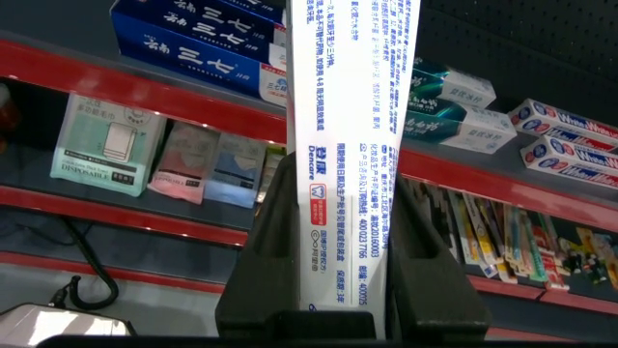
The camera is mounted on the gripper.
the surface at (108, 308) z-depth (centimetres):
100.5
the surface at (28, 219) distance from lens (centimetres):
95.9
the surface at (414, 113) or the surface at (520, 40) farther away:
surface at (520, 40)
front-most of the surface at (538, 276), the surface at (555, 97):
surface at (555, 97)
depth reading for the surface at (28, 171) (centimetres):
66.8
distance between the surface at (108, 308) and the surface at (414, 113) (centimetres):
108.2
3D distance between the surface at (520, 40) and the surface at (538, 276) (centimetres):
66.7
